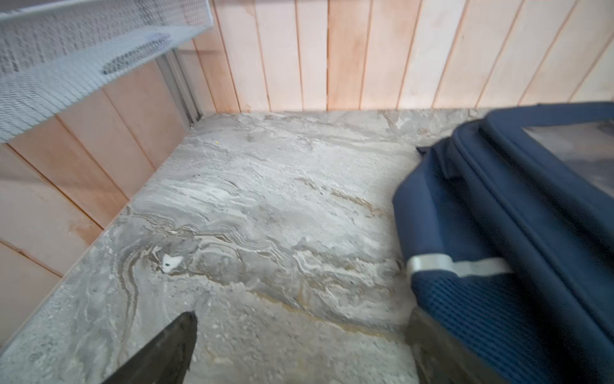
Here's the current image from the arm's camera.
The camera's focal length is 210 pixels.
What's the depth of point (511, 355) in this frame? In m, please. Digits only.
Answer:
0.113
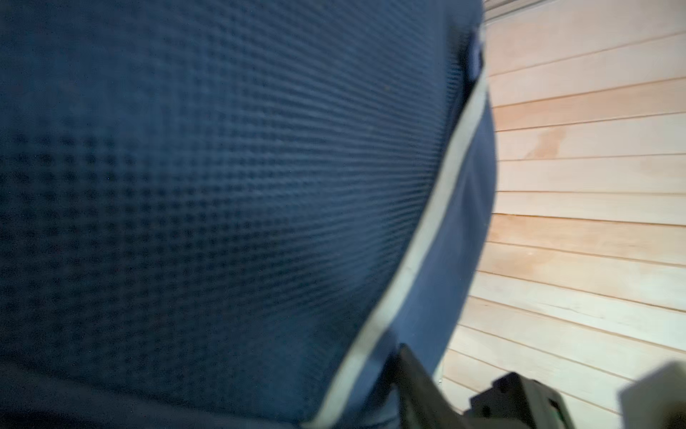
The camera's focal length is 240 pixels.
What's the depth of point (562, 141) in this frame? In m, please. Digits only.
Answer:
0.520
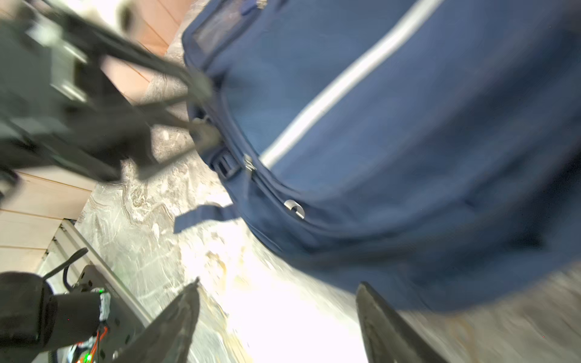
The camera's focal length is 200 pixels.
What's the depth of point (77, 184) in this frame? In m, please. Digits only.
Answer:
0.502
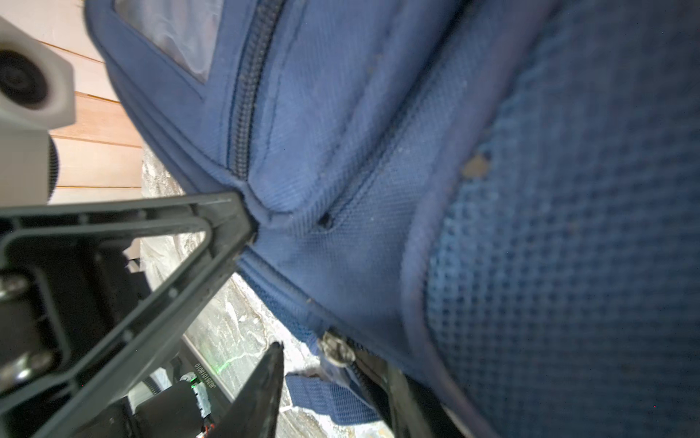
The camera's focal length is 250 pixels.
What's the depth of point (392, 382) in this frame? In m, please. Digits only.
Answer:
0.078
